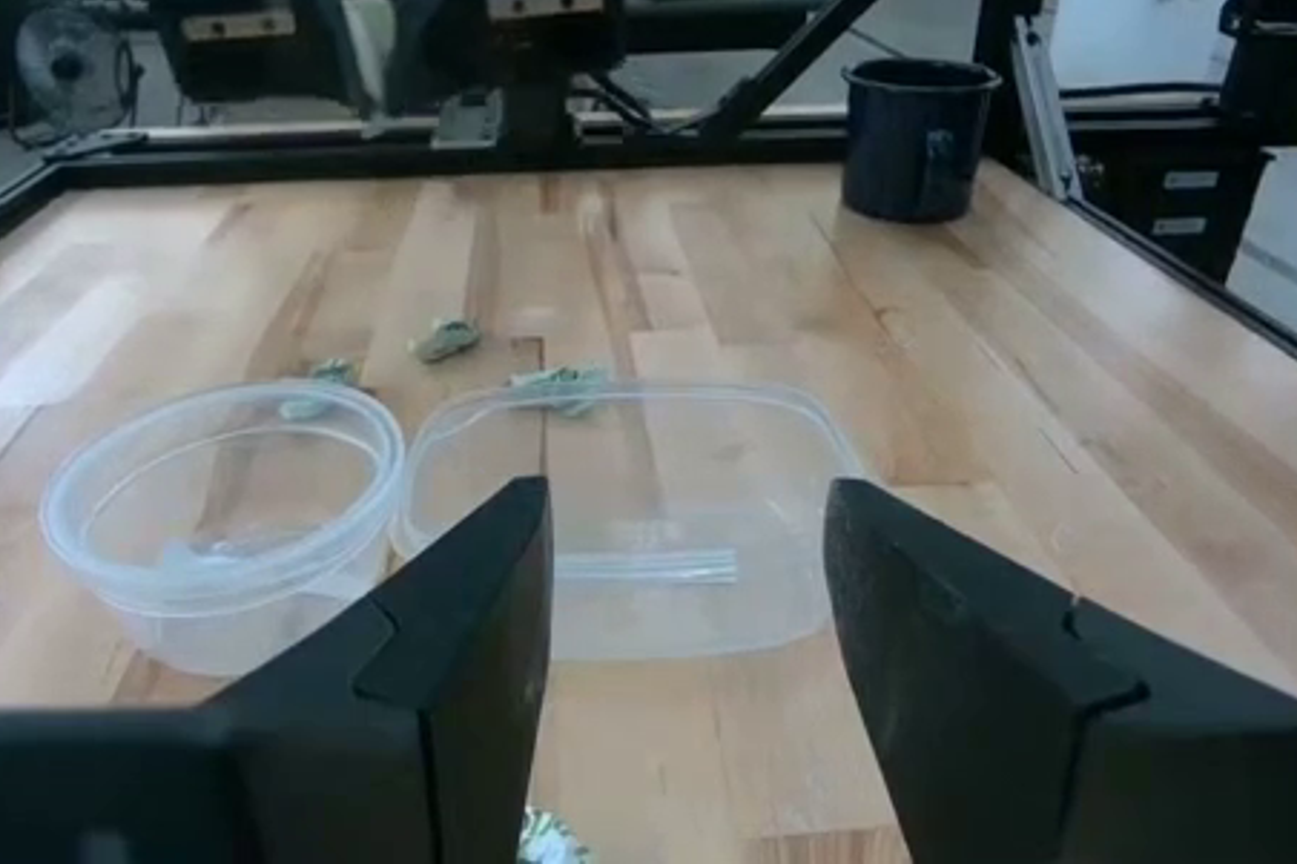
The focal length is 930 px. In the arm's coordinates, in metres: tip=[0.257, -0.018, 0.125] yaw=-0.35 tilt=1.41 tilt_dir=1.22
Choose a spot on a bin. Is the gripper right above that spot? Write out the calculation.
Bin: at (228, 506)
Going straight down, the gripper lands: below the image
Error right in the image: about -0.177 m
Error up in the image: about 0.234 m
Image right, in the arm's axes = (cos(yaw), sin(yaw)) = (cos(-0.35), sin(-0.35)) = (0.939, -0.343)
Image up, in the arm's axes = (-sin(yaw), cos(yaw)) = (0.343, 0.939)
Move = error right * image right + error up * image up = -0.177 * (0.939, -0.343) + 0.234 * (0.343, 0.939) = (-0.086, 0.280) m
Target = tip + move = (0.257, -0.018) + (-0.086, 0.280) = (0.171, 0.262) m
Distance to move = sqrt((-0.086)^2 + 0.280^2) = 0.293 m
Lined up (within 0.02 m)? 0.293 >= 0.02, so no
